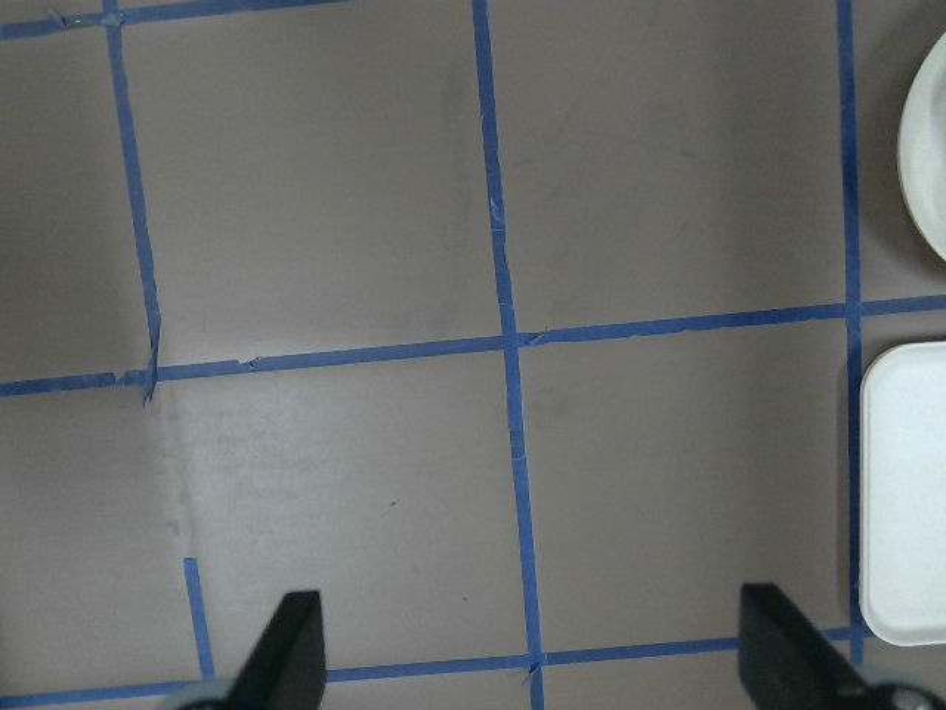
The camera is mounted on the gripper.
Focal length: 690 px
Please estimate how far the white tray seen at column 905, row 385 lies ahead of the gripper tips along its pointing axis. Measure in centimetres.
32.5cm
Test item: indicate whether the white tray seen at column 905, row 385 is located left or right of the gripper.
Right
